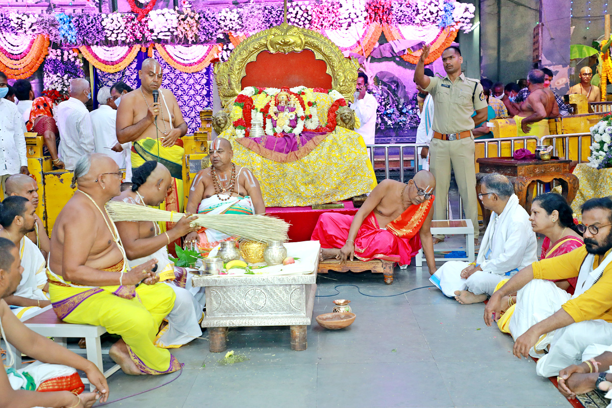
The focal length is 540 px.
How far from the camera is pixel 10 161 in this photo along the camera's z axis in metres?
6.67

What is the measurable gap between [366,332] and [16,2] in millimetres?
13812

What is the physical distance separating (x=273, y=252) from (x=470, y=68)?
11081mm

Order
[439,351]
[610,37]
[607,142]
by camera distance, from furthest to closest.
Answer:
[610,37] > [607,142] > [439,351]

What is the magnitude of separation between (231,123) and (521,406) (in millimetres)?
5588

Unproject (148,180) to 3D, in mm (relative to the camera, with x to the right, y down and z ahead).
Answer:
(-1192, -180, 4105)

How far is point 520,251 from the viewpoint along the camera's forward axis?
14.6ft

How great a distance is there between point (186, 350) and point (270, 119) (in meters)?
4.18

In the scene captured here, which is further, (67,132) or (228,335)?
(67,132)

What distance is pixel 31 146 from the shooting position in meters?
7.38

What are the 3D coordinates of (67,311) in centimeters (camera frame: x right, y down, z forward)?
(-146, 66, 332)

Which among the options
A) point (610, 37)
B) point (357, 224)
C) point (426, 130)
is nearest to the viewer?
point (357, 224)

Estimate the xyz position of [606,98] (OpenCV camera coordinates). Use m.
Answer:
(6.81, -2.40, 12.27)

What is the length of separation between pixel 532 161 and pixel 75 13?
1129 centimetres

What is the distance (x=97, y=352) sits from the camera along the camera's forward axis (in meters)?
3.29

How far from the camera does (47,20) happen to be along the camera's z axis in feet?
40.2

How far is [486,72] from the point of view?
13.7 metres

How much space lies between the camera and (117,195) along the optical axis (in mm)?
3473

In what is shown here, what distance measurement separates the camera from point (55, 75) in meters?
12.6

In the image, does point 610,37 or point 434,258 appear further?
point 610,37

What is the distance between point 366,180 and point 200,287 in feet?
9.41

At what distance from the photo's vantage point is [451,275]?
4.91 meters

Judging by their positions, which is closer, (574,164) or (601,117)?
(574,164)
